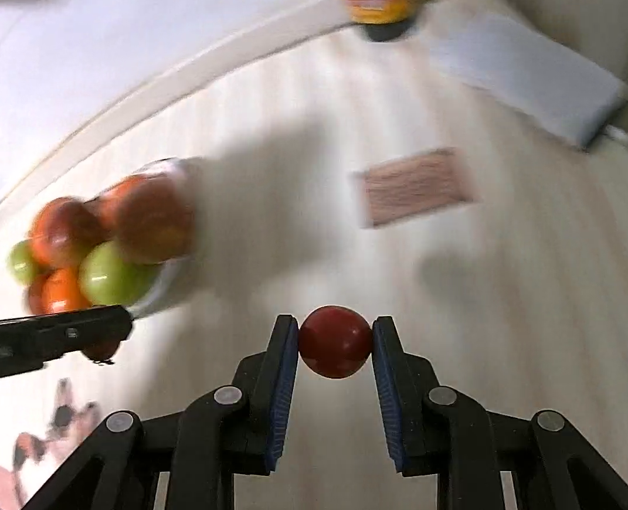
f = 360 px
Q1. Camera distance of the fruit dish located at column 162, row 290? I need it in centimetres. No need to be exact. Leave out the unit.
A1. 28

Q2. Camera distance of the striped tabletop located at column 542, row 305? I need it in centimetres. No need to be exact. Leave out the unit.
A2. 18

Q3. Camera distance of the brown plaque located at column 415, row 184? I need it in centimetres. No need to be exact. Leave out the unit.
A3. 24

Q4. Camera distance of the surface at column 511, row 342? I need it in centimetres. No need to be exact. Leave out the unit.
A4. 18

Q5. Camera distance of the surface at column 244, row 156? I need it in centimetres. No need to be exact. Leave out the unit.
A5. 31

